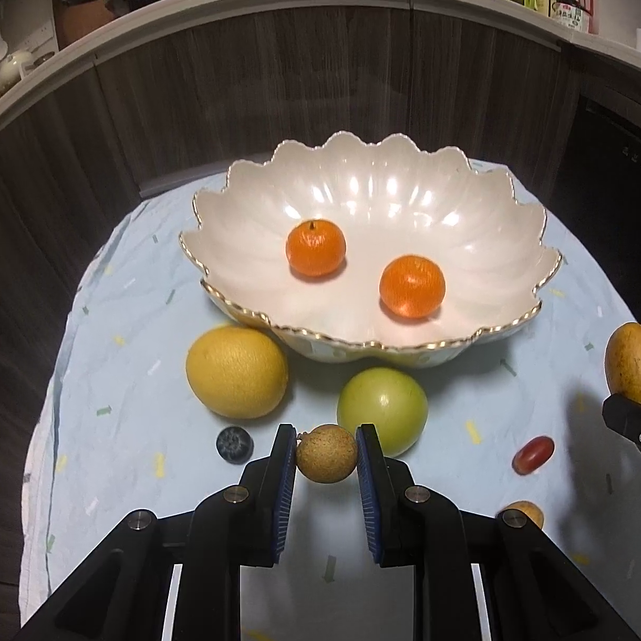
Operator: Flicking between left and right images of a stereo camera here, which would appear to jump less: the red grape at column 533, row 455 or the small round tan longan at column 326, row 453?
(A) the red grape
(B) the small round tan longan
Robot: A
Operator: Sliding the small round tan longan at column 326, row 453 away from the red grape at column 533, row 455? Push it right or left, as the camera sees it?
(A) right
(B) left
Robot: B
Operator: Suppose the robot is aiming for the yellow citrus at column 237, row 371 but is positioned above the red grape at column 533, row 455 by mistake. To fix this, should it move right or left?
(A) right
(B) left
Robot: B
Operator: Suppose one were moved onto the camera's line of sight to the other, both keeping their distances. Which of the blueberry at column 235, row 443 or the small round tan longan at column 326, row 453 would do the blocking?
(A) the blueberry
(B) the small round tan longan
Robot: B
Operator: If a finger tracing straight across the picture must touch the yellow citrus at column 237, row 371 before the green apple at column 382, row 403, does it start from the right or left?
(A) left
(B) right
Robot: A
